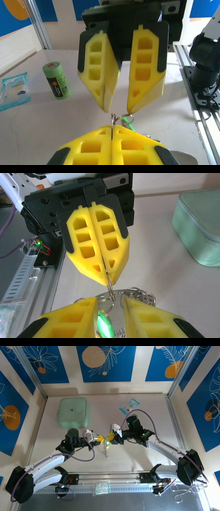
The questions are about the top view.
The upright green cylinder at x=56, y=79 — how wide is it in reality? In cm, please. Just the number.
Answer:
4.8
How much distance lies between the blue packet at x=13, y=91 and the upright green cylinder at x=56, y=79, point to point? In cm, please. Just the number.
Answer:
19.4
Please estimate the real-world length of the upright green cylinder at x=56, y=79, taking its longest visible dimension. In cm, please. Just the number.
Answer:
11.5
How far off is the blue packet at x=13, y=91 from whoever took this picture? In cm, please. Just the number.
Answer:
45.1
